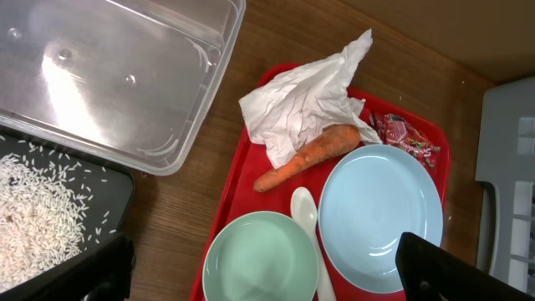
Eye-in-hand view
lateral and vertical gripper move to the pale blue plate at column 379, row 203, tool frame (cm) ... right: 15.1, down: 15.2
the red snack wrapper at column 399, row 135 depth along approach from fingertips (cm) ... 28.3
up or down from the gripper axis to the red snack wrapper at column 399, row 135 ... down
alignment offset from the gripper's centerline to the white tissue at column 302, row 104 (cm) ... right: 4.2, down: 2.2
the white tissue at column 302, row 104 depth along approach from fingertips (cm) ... 25.1
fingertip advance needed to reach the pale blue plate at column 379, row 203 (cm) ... 22.6
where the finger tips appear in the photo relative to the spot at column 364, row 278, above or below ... above
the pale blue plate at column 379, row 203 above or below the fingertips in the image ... above
